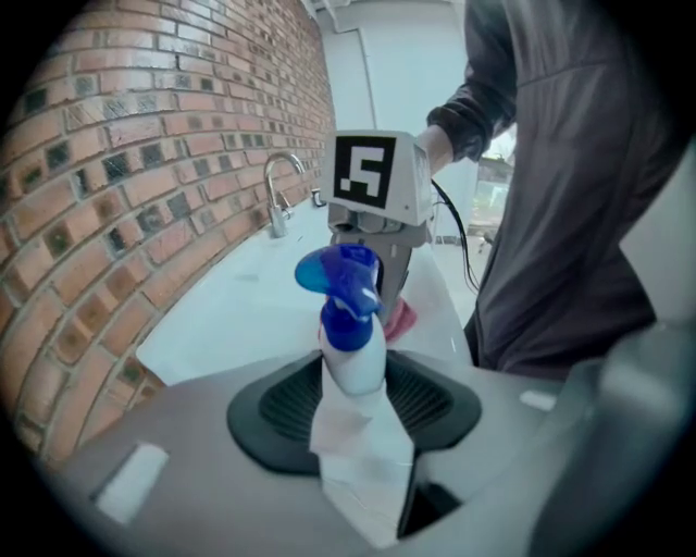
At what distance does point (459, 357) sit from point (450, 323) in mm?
53

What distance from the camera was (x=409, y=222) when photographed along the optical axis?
0.348 feet

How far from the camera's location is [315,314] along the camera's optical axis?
0.271 metres

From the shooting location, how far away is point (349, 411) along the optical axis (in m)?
0.145

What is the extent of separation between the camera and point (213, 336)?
23.4cm

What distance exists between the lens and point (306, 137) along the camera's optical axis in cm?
76.3

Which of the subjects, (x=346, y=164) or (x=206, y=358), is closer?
(x=346, y=164)

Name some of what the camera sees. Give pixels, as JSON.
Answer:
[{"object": "white soap dispenser", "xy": [355, 351]}]

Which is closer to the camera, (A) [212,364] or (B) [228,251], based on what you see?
(A) [212,364]

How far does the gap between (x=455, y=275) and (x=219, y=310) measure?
170.7 cm

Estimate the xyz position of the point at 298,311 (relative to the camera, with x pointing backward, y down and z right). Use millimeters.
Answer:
(-280, 64, -90)

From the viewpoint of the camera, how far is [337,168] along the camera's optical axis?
115 millimetres

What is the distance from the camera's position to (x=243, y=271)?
0.381 meters

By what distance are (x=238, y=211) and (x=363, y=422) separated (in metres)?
0.560

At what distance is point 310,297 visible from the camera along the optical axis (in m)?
0.306

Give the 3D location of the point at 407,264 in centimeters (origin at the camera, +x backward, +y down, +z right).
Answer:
(-15.1, -1.0, 5.5)

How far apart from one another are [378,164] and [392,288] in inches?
4.33

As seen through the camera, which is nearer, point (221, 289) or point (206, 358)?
point (206, 358)
